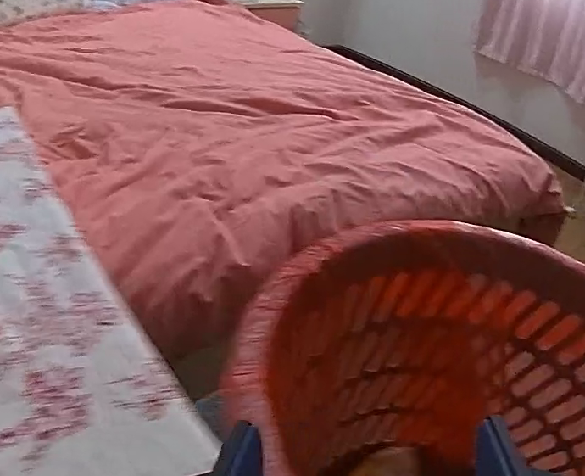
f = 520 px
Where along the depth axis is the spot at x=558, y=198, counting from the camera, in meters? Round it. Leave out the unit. 1.15
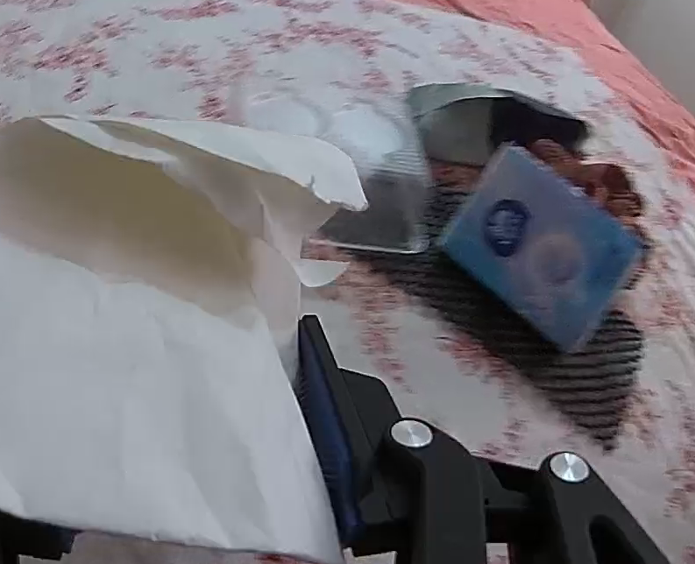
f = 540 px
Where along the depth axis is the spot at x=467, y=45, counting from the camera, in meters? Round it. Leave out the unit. 0.40
